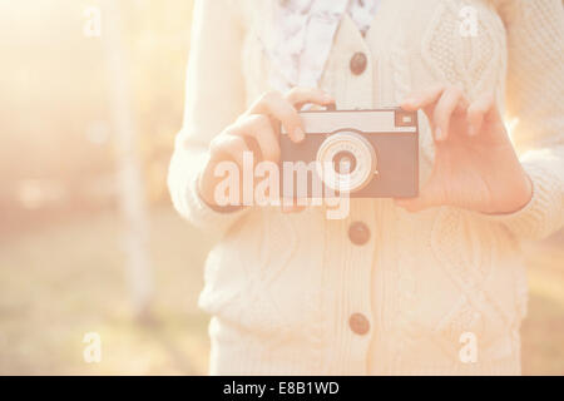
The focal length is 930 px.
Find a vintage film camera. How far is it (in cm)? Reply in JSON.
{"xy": [354, 154], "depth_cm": 81.3}
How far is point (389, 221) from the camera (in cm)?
85.9
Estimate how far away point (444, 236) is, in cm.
85.3
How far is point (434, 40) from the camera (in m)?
0.844
